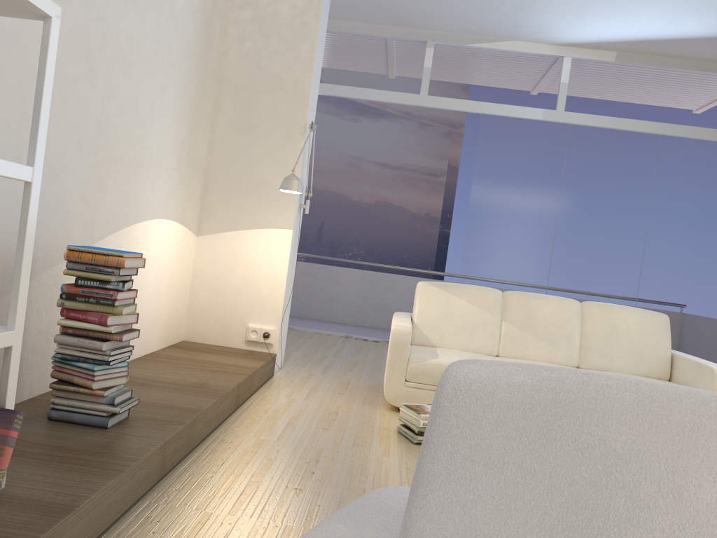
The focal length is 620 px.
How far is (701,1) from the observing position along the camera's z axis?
5485 mm

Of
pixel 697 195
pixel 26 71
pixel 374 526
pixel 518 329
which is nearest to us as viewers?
pixel 374 526

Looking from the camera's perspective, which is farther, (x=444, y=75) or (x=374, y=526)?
(x=444, y=75)

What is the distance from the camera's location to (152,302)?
3.94m

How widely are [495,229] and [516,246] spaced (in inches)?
12.2

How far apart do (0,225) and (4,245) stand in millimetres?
83

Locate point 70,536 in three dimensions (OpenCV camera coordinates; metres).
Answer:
(-0.79, 0.74, 1.71)

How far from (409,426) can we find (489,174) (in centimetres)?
430

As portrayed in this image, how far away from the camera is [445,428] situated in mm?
830

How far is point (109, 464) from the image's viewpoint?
2081 mm

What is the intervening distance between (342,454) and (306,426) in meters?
0.45

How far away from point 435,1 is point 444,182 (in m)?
7.98

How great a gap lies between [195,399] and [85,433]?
2.37 feet

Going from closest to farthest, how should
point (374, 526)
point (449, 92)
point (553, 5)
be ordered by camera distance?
1. point (374, 526)
2. point (553, 5)
3. point (449, 92)

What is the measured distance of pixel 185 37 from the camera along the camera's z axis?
3.89 meters

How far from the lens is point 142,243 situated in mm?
3665

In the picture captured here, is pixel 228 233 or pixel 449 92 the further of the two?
pixel 449 92

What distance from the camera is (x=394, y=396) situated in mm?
3977

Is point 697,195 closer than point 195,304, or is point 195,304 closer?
point 195,304

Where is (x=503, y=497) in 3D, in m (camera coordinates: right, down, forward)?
(0.18, 0.28, 0.76)

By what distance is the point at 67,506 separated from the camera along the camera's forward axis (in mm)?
1741

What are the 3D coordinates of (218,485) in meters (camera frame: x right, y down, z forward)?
(-0.55, 0.85, 2.44)

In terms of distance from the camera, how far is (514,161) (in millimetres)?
7027
